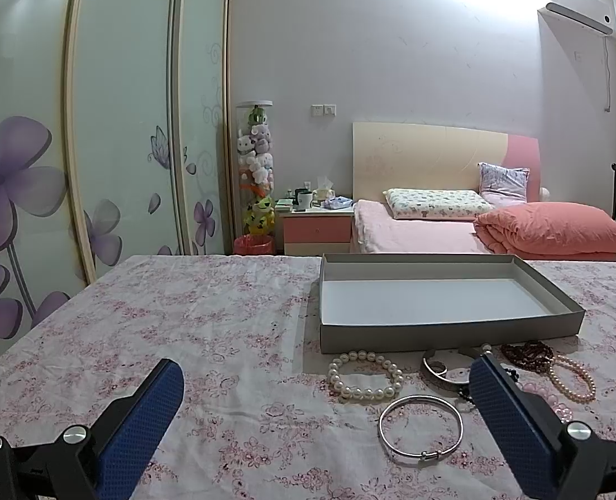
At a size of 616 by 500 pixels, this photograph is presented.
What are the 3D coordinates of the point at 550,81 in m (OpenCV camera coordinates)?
(1.939, -1.397, 2.030)

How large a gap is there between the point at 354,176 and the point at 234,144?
2.875ft

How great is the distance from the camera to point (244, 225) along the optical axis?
2383mm

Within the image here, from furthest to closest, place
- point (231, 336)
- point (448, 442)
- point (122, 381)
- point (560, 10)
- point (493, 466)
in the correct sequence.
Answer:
point (560, 10), point (231, 336), point (122, 381), point (448, 442), point (493, 466)

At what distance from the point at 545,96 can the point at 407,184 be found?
1.446 metres

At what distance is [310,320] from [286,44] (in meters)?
2.339

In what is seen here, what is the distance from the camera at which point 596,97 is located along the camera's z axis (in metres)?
1.998

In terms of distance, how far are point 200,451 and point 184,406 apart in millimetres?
54

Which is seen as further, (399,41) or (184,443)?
(399,41)

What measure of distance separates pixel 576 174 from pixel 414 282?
111.14 inches

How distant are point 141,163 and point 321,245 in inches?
49.68

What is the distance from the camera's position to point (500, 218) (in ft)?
4.592

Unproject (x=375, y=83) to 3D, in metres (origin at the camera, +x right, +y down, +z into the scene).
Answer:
(0.462, -1.179, 2.198)

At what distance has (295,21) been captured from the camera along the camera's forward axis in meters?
2.085

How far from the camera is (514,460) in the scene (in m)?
0.066

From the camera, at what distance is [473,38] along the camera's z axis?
79.12 inches

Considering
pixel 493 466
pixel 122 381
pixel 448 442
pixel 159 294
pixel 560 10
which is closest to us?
pixel 493 466

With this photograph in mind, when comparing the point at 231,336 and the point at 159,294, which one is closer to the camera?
the point at 231,336

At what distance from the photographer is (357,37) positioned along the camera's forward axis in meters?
2.100

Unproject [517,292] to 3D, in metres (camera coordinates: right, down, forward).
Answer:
(0.312, 0.062, 0.442)

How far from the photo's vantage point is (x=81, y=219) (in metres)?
0.849

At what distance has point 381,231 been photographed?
5.810ft
